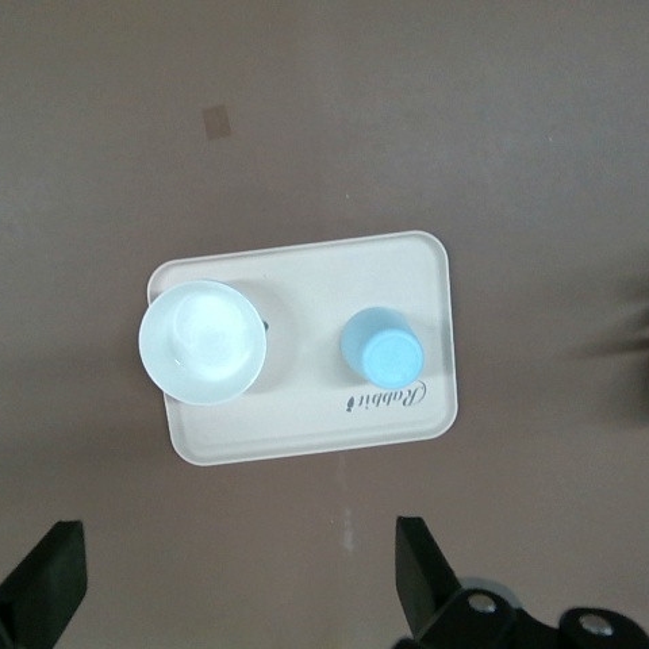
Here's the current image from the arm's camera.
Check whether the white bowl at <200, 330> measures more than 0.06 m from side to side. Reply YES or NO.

YES

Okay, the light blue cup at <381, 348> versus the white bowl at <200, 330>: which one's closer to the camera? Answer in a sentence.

The light blue cup is nearer the lens.

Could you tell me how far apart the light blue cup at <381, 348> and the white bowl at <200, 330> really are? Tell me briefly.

About 0.183 m.

